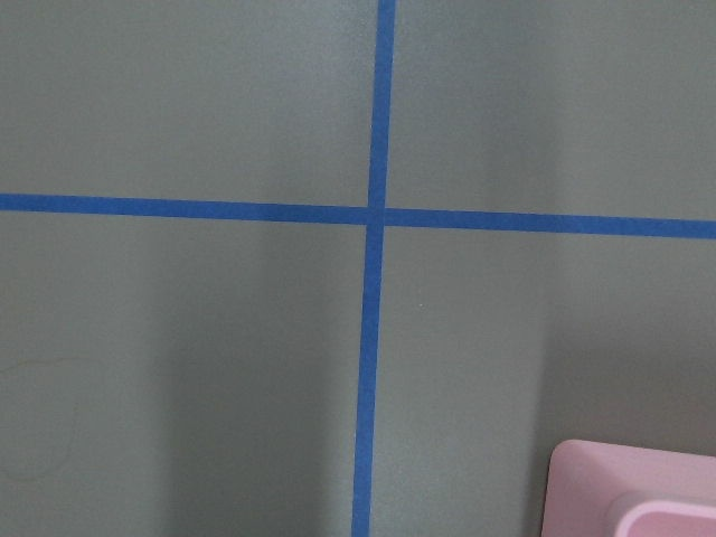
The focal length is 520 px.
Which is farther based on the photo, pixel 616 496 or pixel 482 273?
pixel 482 273

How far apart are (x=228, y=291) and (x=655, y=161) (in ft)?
0.813

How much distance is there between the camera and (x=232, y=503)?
0.964ft

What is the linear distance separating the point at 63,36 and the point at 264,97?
12.4 cm

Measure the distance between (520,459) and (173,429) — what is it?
19.6 cm

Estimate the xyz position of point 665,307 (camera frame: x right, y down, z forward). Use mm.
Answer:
(168, 22, 284)

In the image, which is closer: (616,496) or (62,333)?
(616,496)

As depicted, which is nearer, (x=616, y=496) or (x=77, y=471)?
(x=616, y=496)

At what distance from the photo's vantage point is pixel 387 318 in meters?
0.291

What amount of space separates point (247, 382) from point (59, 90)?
20.1cm

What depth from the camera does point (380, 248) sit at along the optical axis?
0.291 m

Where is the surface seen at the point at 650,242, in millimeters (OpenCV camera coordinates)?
(160, -14, 284)

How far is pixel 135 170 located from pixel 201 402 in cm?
13.8

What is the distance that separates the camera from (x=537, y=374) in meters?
0.287

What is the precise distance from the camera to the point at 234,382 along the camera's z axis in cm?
29.4

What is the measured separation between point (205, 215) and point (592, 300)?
22.2cm

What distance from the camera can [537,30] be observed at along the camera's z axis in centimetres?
28.7

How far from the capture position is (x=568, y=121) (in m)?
0.286

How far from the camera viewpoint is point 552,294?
0.286 meters

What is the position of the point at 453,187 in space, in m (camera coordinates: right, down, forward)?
(0.053, -0.044, 0.289)

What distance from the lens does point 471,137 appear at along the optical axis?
0.947ft
